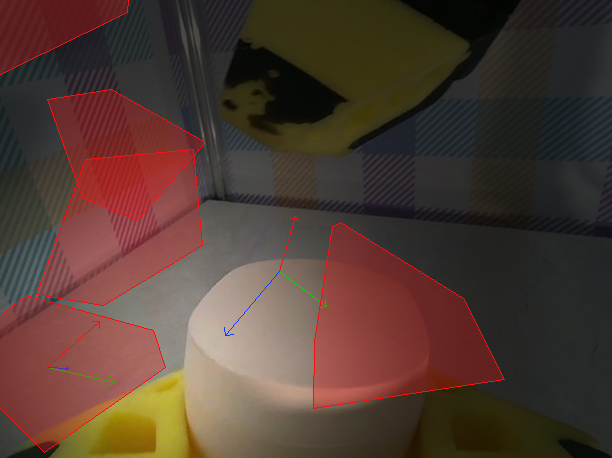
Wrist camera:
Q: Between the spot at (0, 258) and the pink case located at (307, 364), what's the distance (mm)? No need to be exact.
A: 570
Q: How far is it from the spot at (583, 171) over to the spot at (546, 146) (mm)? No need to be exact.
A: 63
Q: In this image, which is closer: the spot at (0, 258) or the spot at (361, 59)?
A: spot at (361, 59)
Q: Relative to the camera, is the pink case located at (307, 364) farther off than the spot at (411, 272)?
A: nope
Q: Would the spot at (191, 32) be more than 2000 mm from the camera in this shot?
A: nope
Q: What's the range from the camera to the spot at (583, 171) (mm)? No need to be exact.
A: 613
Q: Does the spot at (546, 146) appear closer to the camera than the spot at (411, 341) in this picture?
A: nope
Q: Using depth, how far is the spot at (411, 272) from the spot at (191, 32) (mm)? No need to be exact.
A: 543
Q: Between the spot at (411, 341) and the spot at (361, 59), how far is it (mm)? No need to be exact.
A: 62
